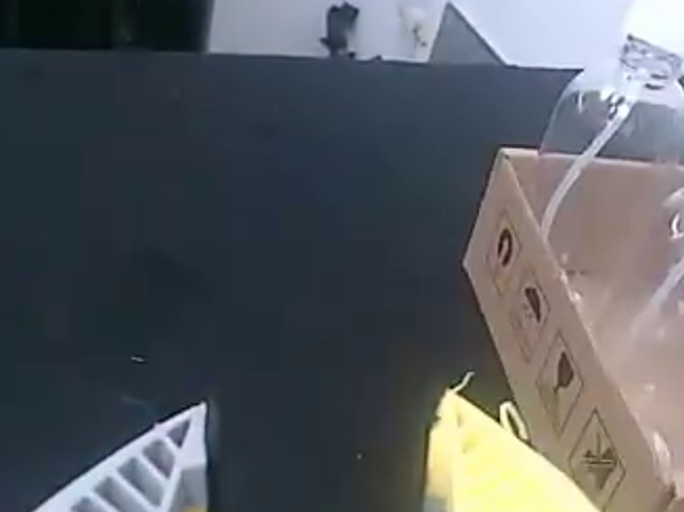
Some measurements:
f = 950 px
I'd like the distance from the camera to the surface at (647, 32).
~268 mm
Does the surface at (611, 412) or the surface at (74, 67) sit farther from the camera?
the surface at (74, 67)
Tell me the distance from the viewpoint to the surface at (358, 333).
~341 mm
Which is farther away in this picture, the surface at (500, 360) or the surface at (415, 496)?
the surface at (500, 360)
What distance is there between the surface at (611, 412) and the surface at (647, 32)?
~105 mm
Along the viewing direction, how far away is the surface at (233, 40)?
~2142 mm
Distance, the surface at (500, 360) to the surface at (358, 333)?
~52 mm
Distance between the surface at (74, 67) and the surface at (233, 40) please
~1735 mm
